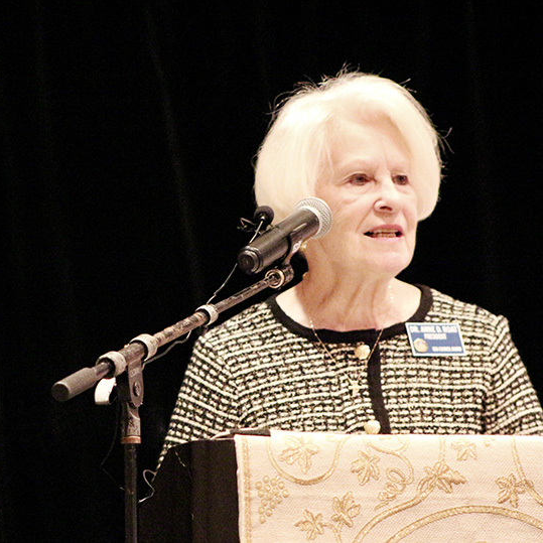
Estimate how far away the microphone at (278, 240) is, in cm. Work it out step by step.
Edges: (238, 267), (329, 207)
Physical size parallel to the image plane ~ 13.5 cm
Size in pixels = sqrt((329 - 238)**2 + (267 - 207)**2) = 109 px
Focal length ~ 5800 px
Distance from the camera = focal length * physical size / size in pixels = 5800 * 13.5 / 109 = 718.3 cm
